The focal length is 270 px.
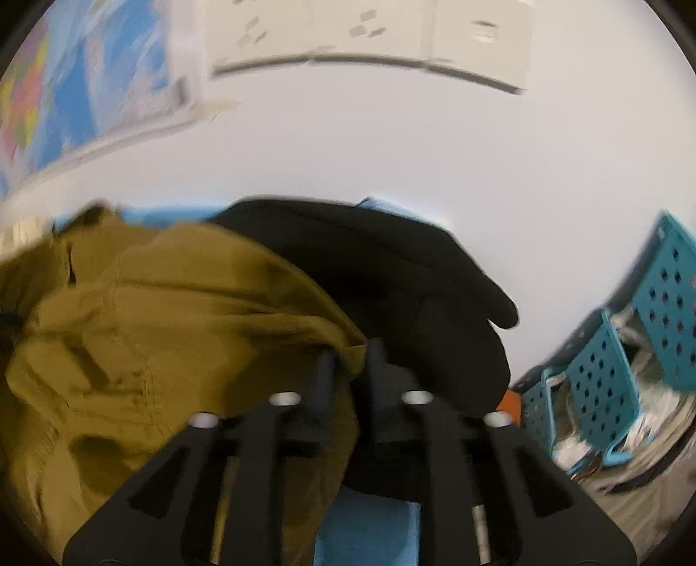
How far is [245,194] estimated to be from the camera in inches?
10.01

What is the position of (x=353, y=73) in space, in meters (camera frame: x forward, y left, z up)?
(0.173, -0.004, 0.170)

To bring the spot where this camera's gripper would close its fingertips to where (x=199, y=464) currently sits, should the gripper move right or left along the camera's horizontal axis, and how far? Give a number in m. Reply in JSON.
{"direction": "left", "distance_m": 0.038}

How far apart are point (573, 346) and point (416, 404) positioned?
59.2 centimetres

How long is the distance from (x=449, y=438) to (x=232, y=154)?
10.68 inches

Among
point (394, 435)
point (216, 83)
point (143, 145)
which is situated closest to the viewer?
point (394, 435)

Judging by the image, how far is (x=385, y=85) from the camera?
179 millimetres

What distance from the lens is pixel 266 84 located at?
0.589 feet

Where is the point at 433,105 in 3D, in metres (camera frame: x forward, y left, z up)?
(0.187, -0.072, 0.150)

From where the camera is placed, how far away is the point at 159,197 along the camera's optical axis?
0.253 metres

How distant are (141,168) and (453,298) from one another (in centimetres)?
35.2

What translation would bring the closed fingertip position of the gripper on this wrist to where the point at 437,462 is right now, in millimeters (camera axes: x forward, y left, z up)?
(-79, -20, -6)

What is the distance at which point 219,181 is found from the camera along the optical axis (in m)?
0.244

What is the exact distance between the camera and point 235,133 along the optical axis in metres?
0.209

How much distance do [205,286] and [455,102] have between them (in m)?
0.239

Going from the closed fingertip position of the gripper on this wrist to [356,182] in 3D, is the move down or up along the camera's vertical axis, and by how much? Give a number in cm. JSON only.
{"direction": "up", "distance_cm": 13.0}

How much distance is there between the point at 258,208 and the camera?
0.683 ft

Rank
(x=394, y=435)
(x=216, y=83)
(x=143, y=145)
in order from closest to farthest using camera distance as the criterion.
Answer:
(x=394, y=435), (x=216, y=83), (x=143, y=145)

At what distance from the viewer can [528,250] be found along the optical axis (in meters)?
0.279

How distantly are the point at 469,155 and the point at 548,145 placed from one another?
9.3 centimetres

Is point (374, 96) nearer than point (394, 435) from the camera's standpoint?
No

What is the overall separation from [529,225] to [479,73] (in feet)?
0.584

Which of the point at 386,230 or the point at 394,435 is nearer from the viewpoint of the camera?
the point at 394,435

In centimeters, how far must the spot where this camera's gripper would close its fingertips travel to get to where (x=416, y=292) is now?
8.2

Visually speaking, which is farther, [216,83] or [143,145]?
[143,145]

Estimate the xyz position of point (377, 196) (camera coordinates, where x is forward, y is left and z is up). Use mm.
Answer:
(252, -29, 82)

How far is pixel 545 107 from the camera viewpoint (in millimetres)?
164
